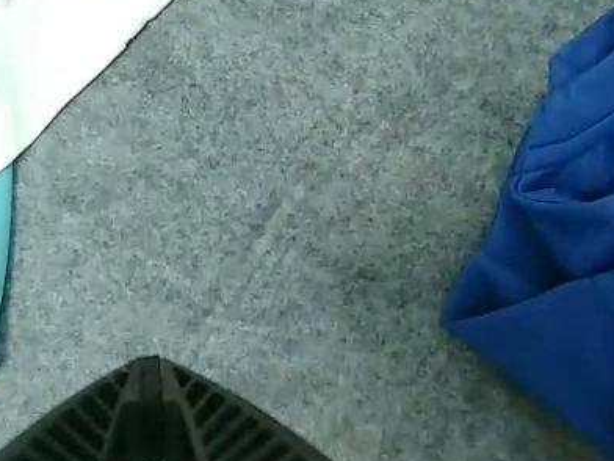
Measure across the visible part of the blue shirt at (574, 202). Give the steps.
Real span ≈ 14.1 cm
Endpoints: (574, 39), (574, 428)
Span in pixels = 428 - 39 = 389 px
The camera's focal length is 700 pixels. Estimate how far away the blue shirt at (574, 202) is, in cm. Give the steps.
Depth = focal length × real span / span in pixels = 700 × 14.1 / 389 = 25.4 cm
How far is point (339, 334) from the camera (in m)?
0.263
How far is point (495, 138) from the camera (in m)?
0.267
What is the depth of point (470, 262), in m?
0.259
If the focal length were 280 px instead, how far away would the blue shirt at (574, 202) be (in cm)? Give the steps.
Depth = focal length × real span / span in pixels = 280 × 14.1 / 389 = 10.1 cm
